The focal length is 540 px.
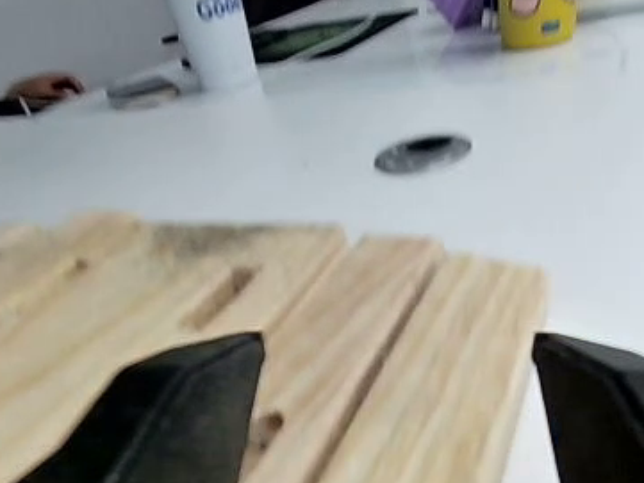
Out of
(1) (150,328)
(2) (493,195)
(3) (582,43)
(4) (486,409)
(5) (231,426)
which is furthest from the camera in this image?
(3) (582,43)

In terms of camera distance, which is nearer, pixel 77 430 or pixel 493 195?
pixel 77 430

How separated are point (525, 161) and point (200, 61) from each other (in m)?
0.471

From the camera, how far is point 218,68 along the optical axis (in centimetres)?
66.3

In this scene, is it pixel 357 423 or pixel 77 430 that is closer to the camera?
pixel 77 430

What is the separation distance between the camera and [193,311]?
183 mm

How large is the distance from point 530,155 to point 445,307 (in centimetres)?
17.3

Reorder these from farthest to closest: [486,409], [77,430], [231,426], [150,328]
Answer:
[150,328]
[486,409]
[231,426]
[77,430]

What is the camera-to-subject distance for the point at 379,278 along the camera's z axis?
0.180 meters

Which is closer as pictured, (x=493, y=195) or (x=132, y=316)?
(x=132, y=316)

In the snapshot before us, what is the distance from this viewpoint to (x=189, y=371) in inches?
2.99

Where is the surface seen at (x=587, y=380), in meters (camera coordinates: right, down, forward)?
(0.037, 0.019, 0.071)

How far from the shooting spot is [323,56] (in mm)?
730

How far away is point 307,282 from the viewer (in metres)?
0.185

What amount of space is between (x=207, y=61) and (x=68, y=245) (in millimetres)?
449

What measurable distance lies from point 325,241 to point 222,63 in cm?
50.7

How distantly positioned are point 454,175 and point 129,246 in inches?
6.61

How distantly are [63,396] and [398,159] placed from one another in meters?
0.232

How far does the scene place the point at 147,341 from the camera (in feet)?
0.567

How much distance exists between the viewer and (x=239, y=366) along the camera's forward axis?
0.093m

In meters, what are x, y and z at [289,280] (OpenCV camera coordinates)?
(-0.011, 0.014, 0.186)

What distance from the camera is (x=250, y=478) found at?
0.389ft

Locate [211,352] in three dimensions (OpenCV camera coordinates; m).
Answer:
(-0.017, 0.017, 0.086)
